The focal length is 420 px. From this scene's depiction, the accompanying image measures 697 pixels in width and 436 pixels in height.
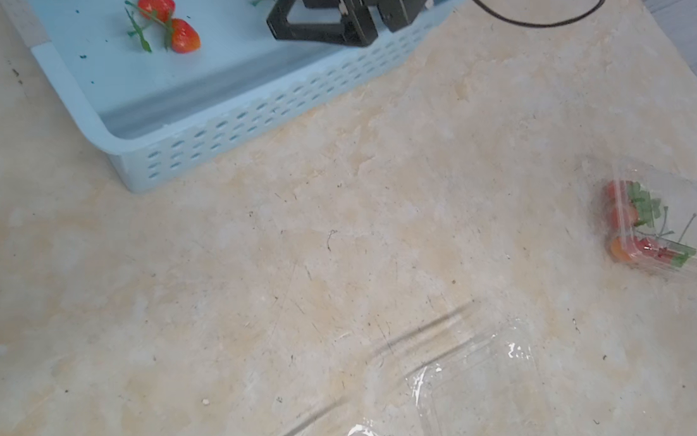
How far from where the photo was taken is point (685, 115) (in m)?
0.531

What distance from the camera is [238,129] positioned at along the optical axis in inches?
10.85

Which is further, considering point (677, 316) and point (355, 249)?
point (677, 316)

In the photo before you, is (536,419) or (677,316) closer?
(536,419)

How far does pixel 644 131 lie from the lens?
491 mm

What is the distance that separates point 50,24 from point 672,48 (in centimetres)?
68.3

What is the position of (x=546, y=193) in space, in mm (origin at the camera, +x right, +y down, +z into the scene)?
(179, -21, 403)

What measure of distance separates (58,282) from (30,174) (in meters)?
0.069

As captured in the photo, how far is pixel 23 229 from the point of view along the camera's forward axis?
0.242m

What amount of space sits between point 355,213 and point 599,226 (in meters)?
0.244

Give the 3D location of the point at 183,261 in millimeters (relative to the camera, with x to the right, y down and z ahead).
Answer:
(-107, 27, 268)

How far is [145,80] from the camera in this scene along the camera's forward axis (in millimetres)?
299

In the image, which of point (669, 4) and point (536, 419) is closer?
point (536, 419)

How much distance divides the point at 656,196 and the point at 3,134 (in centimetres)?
53.3

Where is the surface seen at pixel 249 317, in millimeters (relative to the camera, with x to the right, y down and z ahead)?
(-65, 61, 271)

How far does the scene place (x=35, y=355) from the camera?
0.224m

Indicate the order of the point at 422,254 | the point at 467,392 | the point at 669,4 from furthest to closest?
the point at 669,4
the point at 422,254
the point at 467,392

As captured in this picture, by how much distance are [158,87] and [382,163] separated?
0.586 feet

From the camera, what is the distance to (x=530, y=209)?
15.32 inches

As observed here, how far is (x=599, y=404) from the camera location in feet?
1.132

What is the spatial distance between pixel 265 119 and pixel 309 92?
0.118ft

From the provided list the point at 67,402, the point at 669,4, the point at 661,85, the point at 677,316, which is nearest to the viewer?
the point at 67,402

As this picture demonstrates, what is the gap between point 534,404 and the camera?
323mm
